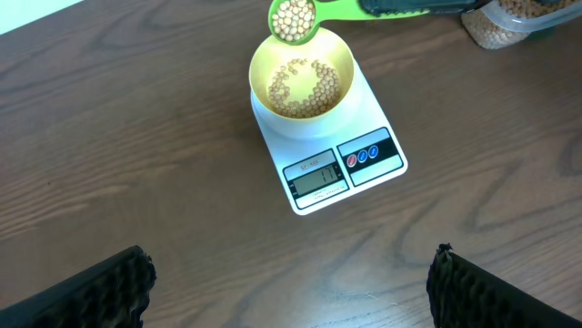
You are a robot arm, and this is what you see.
Gripper needs to face the pale yellow bowl located at (326, 48). What's the shift across and up/down? I need it in millimeters. Digits only. Count right and down as positive. (+39, -40)
Would you say the white scale located at (334, 165) is less than 130mm from the gripper's fingertips? Reply YES or NO. NO
how far forward must the claw go to be level with the pale yellow bowl located at (326, 48)
I need it in millimeters. Digits only. 311
